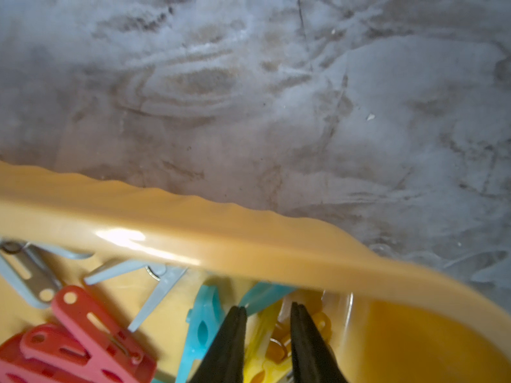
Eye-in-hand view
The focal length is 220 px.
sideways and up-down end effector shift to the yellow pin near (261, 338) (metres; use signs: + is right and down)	(-0.004, 0.012)
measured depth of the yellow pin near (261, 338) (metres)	0.099
